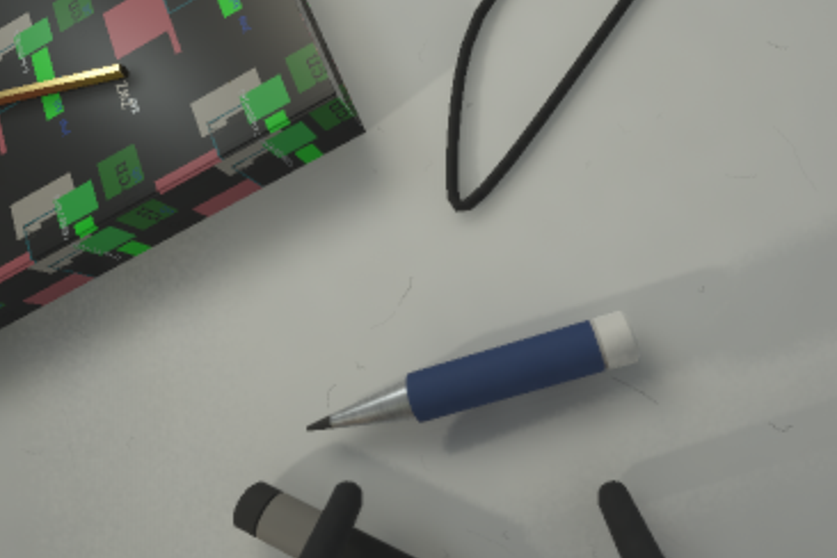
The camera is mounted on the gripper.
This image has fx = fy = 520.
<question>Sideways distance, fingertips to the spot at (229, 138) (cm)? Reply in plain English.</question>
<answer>Taken left-right from the claw, the spot at (229, 138) is located 7.3 cm left.</answer>
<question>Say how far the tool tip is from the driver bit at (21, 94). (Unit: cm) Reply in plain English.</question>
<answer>The driver bit at (21, 94) sits 18.9 cm from the gripper's fingertips.</answer>
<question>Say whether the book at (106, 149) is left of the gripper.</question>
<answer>Yes.</answer>
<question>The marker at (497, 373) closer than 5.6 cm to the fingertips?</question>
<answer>Yes.</answer>
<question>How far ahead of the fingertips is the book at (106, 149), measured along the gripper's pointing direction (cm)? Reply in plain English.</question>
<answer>In the pointing direction, the distance still to close between the jaws and the book at (106, 149) is 3.7 cm.</answer>
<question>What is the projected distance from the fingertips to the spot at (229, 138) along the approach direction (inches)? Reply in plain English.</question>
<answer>In the gripper's forward direction, the gap from the tips to the spot at (229, 138) measures 1.2 in.</answer>
